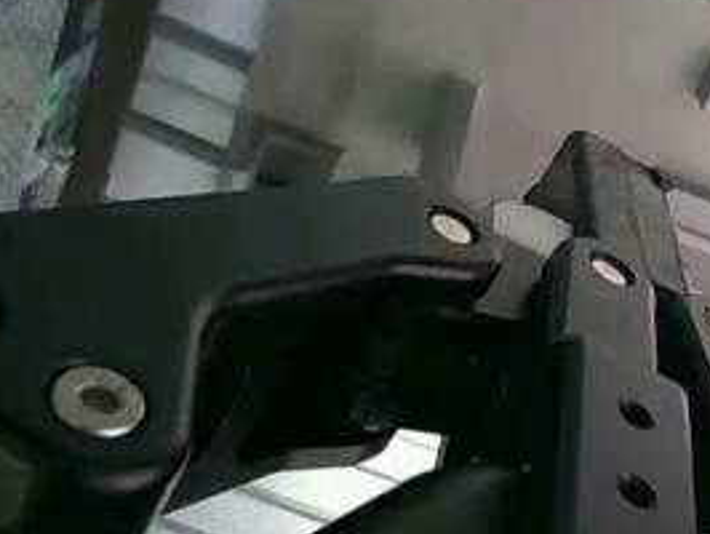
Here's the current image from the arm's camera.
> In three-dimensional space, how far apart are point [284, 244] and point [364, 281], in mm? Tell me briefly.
Somewhere around 9 mm.
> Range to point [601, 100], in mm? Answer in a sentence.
Point [601, 100] sits about 350 mm away.
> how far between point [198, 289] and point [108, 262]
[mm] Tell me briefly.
About 8 mm.
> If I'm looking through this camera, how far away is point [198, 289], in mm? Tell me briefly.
Around 93 mm.
